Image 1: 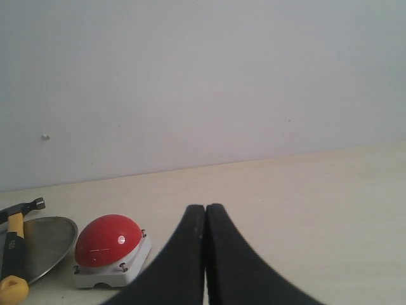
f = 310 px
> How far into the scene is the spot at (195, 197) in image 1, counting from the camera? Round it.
0.60 m.
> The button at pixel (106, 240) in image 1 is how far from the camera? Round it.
0.41 m.
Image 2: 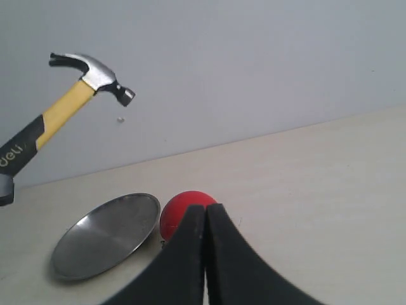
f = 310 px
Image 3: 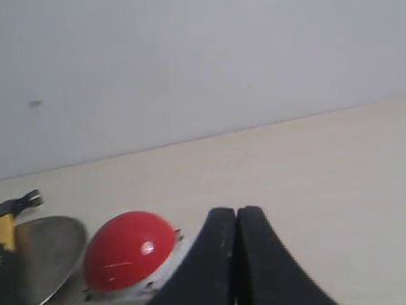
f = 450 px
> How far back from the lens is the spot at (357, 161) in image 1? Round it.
0.62 m.
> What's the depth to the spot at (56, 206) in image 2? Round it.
0.75 m.
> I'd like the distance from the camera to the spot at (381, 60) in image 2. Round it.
0.56 m.
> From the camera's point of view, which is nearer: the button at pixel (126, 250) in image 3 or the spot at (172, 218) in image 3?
The button at pixel (126, 250) in image 3.
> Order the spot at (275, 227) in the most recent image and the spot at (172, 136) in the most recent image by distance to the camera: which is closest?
The spot at (275, 227) in the most recent image.
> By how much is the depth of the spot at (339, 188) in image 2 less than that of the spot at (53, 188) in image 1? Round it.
0.29 m.
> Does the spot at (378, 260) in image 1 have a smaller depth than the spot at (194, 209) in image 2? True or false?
False.
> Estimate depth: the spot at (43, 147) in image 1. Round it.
0.73 m.
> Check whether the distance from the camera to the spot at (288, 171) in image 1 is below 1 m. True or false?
True.
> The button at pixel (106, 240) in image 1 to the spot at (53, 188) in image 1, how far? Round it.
0.41 m.
